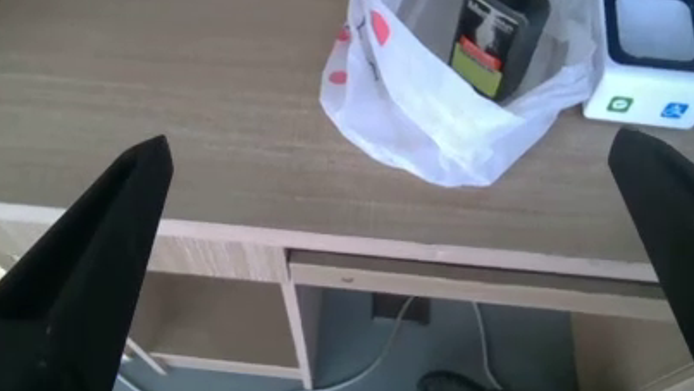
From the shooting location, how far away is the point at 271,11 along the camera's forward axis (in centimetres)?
54.3

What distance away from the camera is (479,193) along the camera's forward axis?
443 mm

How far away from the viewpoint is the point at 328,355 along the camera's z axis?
1.053 meters

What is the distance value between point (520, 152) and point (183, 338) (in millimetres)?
704

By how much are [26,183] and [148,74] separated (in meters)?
0.135

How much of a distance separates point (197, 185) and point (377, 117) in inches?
5.75

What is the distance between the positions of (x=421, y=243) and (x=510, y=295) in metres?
0.149

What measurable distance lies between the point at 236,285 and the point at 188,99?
0.578 meters

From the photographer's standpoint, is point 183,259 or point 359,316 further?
point 359,316

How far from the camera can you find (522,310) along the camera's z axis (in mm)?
1113

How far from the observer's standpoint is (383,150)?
1.362 ft

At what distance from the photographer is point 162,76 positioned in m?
0.494

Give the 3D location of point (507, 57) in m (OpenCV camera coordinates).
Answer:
(0.123, -0.106, 0.444)

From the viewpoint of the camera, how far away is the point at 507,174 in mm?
453

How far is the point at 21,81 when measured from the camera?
1.598ft

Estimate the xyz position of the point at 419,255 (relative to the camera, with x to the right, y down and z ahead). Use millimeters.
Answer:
(53, 45, 430)

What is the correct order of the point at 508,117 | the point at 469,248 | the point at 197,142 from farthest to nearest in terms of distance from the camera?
the point at 197,142, the point at 469,248, the point at 508,117

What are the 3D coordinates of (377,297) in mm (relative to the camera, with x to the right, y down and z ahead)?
(57, 196, 1119)

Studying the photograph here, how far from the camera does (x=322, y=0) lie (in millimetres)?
553

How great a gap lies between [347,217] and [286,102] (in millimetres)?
122

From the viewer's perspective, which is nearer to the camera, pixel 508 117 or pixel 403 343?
pixel 508 117

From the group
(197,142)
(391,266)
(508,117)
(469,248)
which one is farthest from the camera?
(391,266)
